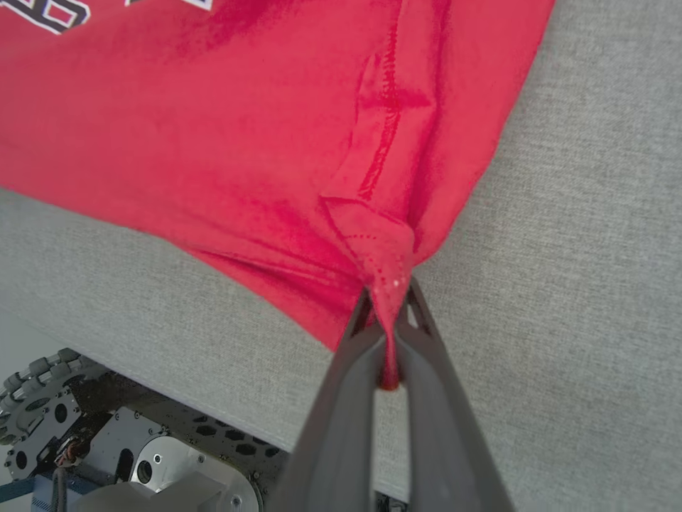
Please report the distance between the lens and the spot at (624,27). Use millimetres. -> 124 millimetres
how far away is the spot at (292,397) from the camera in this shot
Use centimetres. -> 16.0 centimetres
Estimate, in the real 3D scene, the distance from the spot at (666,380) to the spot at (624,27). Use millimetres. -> 137 millimetres
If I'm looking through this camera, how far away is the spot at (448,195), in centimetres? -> 12.7 centimetres
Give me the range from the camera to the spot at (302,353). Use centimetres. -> 15.8 centimetres
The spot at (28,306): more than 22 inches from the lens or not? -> Nope
